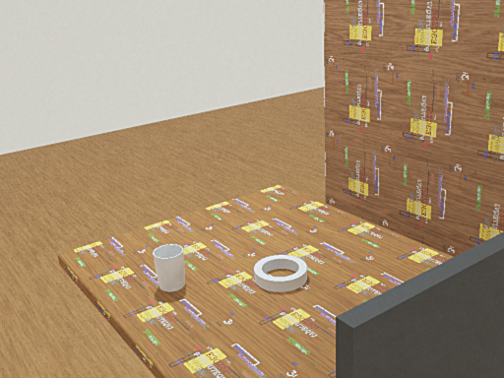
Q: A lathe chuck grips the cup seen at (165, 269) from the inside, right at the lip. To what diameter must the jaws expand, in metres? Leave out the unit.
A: 0.056
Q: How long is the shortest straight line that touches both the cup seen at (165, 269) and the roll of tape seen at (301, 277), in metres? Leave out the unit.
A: 0.138
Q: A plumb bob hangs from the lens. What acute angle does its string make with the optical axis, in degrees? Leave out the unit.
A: 69
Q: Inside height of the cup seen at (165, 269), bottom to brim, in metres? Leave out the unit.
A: 0.068
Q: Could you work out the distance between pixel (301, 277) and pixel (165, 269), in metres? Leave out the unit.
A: 0.263
